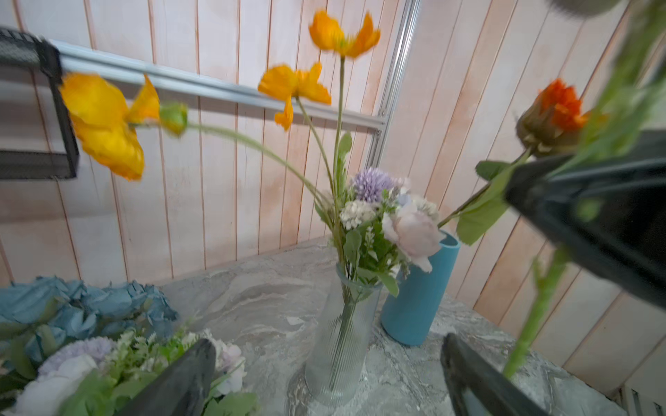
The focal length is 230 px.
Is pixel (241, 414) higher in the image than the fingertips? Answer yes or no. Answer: No
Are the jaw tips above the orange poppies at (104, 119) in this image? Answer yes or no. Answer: No
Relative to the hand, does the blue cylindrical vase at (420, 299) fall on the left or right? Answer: Right
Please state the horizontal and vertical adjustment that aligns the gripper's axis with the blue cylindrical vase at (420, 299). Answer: 177 millimeters right, 235 millimeters down
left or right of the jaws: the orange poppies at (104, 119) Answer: Left
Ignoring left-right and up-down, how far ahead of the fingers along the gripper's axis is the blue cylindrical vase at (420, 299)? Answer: 255 millimeters
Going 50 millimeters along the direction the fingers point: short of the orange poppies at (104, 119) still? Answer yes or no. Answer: Yes
